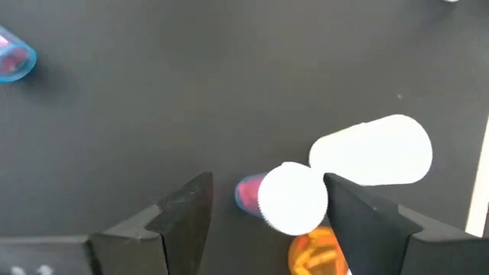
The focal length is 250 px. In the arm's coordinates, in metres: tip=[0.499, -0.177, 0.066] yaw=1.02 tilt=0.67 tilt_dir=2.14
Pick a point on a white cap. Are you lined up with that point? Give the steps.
White cap: at (293, 199)
Where the gripper would land if it went straight down: (269, 182)
Offset right in the picture ~ 0.003 m
Offset up in the picture ~ -0.007 m
Picture right, in the arm's axes = (cos(yaw), sin(yaw)) = (cos(1.02), sin(1.02)) = (0.523, 0.852)
Picture up, in the arm's axes = (-sin(yaw), cos(yaw)) = (-0.852, 0.523)
Move = offset right * picture right + offset up * picture up = 0.003 * (0.523, 0.852) + (-0.007) * (-0.852, 0.523) = (0.008, -0.001) m
New position = tip + move = (0.499, -0.177) + (0.008, -0.001) = (0.507, -0.178) m
Distance to move = sqrt(0.008**2 + (-0.001)**2) = 0.008 m
Lined up (within 0.02 m)? 0.008 < 0.02, so yes
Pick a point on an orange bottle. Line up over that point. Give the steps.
Orange bottle: at (321, 253)
Where the gripper would land if it went straight down: (269, 182)
Offset right in the picture ~ 0.047 m
Offset up in the picture ~ -0.039 m
Picture right, in the arm's axes = (cos(yaw), sin(yaw)) = (cos(1.02), sin(1.02)) = (0.523, 0.852)
Picture up, in the arm's axes = (-sin(yaw), cos(yaw)) = (-0.852, 0.523)
Move = offset right * picture right + offset up * picture up = 0.047 * (0.523, 0.852) + (-0.039) * (-0.852, 0.523) = (0.058, 0.020) m
New position = tip + move = (0.499, -0.177) + (0.058, 0.020) = (0.557, -0.157) m
Distance to move = sqrt(0.058**2 + 0.020**2) = 0.061 m
Lined up to begin with (within 0.02 m)? 0.061 >= 0.02, so no
